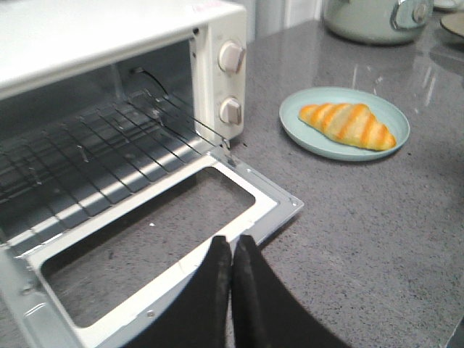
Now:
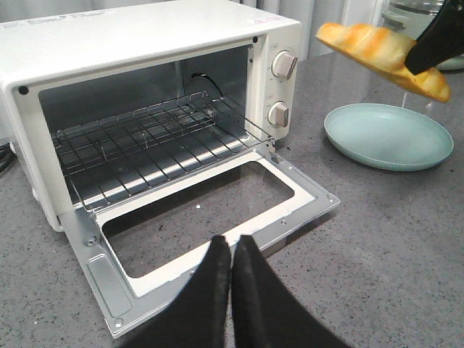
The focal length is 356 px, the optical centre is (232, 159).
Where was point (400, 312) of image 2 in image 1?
[374, 320]
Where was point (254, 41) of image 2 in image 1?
[196, 33]
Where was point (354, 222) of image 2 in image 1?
[319, 222]
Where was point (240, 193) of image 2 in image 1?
[197, 203]
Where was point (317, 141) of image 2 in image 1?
[274, 133]
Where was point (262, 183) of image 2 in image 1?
[221, 189]
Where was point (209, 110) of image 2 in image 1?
[154, 110]
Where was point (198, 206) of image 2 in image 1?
[152, 224]
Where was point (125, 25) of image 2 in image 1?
[40, 25]
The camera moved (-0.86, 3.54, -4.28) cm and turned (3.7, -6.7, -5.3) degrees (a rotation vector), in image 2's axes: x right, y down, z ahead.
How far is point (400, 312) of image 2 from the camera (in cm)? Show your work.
Same point in image 1: (374, 320)
Lens distortion: small
Without the rotation = (374, 320) rotated by (-3.7, 6.7, 5.3) degrees = (412, 374)
Disparity in y = 374 - 312 = 62 px
Pixels from centre = 374 - 159 = 215 px
Depth = (focal length * move down - pixels from centre * move ahead) / disparity = (356 * 3.54 - 215 * (-4.28)) / 62 = (1260.24 - (-920.2)) / 62 = 2180.44 / 62 = 35.2 cm
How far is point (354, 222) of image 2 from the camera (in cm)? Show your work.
Same point in image 1: (319, 222)
Lens distortion: small
Without the rotation = (319, 222) rotated by (-3.7, 6.7, 5.3) degrees = (359, 259)
Disparity in y = 259 - 222 = 37 px
Pixels from centre = 259 - 159 = 100 px
Depth = (focal length * move down - pixels from centre * move ahead) / disparity = (356 * 3.54 - 100 * (-4.28)) / 37 = (1260.24 - (-428)) / 37 = 1688.24 / 37 = 45.6 cm
